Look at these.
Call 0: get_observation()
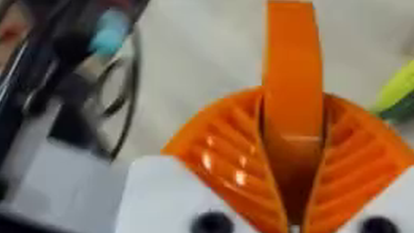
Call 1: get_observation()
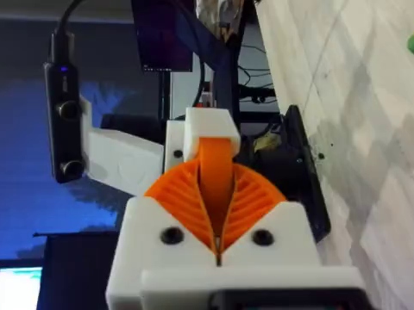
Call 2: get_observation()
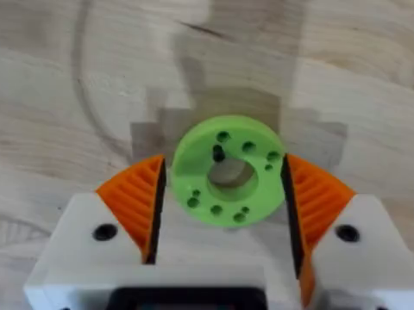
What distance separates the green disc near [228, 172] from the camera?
24.7 centimetres from the camera.

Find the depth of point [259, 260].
That's 29.3 centimetres.

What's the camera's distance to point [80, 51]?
Roughly 20.9 centimetres from the viewpoint.

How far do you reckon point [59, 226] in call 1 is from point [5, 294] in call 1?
Close to 52.1 centimetres.

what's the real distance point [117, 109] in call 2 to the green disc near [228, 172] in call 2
It's about 9.5 centimetres.

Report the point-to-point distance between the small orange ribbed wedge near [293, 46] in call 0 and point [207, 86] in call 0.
Somewhere around 59.2 centimetres.

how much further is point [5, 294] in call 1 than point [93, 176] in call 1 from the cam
Depth difference is 174.6 centimetres.

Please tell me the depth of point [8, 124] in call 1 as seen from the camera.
About 247.8 centimetres from the camera.

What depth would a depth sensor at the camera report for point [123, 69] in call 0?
Close to 96.6 centimetres.

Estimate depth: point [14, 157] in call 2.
24.5 centimetres.

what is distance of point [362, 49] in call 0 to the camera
Its depth is about 58.8 centimetres.

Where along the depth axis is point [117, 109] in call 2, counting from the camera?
Somewhere near 22.7 centimetres.

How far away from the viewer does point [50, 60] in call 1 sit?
Maybe 29.1 centimetres.

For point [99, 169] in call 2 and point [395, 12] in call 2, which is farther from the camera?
Point [99, 169] in call 2 is the farther one.

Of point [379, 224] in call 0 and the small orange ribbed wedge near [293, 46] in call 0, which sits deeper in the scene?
The small orange ribbed wedge near [293, 46] in call 0 is deeper.

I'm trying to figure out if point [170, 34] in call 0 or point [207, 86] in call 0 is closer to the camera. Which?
Point [207, 86] in call 0 is closer.

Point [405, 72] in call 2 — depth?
The camera is 21.4 centimetres from point [405, 72] in call 2.

